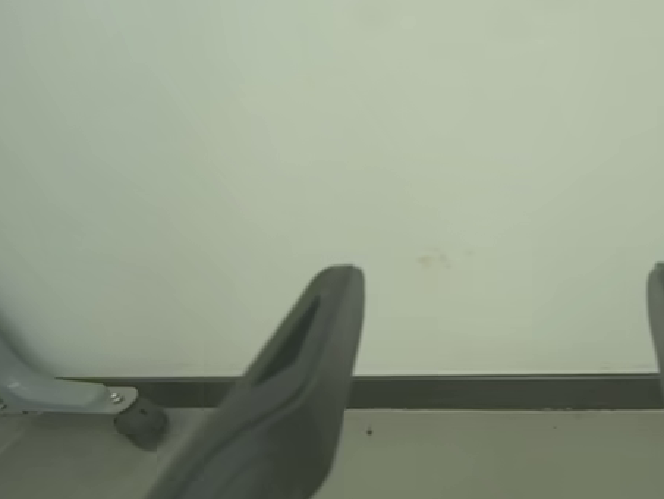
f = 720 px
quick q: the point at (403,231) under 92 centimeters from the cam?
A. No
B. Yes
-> B
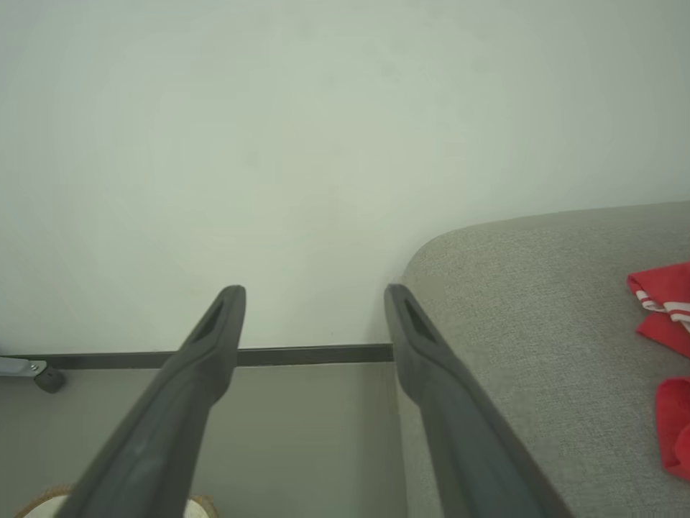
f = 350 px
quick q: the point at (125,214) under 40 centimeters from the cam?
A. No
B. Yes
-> A
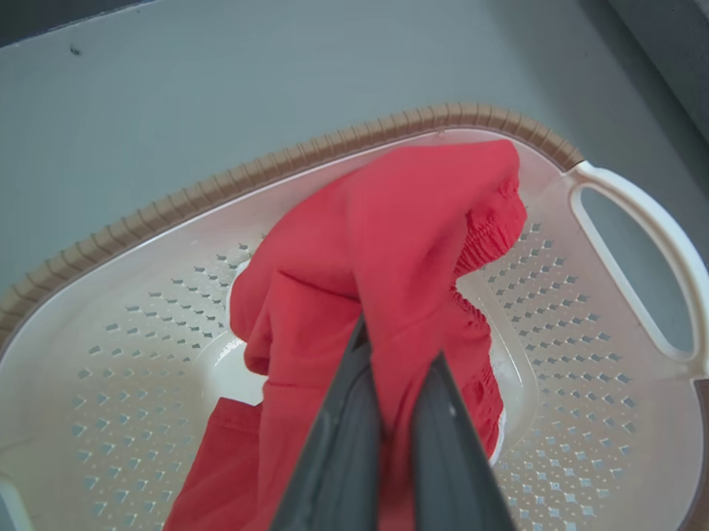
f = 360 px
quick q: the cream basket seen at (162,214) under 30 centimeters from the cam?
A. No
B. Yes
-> B
